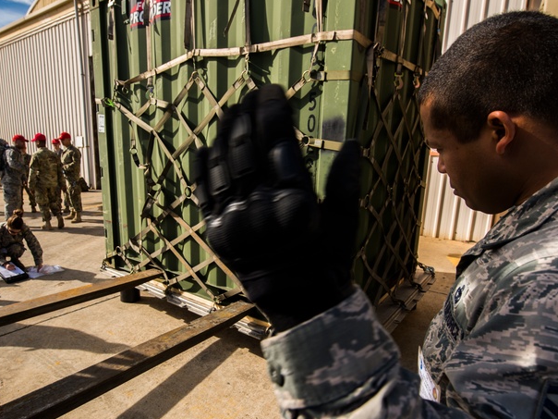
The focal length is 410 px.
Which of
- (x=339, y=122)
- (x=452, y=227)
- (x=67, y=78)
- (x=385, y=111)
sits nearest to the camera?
(x=339, y=122)

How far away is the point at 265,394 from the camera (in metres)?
3.07

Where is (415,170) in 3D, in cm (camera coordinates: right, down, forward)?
(147, -41, 468)

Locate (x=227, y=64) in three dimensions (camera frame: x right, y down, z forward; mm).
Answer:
(-430, -1177, 3398)

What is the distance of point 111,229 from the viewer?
4670 mm

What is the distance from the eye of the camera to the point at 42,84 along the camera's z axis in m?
15.7

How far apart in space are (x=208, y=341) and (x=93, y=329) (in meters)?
1.19

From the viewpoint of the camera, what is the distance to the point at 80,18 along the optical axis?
13.4 metres

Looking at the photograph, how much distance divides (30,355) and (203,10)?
331cm

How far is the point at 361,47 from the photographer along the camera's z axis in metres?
2.95

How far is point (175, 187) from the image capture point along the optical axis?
3.89 meters

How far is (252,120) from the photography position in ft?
2.76

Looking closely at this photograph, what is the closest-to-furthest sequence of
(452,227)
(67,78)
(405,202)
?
(405,202)
(452,227)
(67,78)

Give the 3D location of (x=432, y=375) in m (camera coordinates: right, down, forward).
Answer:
(0.48, 0.52, 1.31)

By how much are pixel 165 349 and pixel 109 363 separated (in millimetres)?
347

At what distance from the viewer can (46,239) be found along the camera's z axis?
7.75 meters

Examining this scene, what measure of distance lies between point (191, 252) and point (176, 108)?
1.35m

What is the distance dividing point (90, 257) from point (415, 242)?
16.7 ft

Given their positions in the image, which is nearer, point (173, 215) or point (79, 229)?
point (173, 215)

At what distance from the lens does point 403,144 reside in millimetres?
4247

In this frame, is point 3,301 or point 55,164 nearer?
point 3,301

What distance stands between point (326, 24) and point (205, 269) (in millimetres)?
2256

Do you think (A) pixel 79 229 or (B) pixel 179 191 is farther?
(A) pixel 79 229
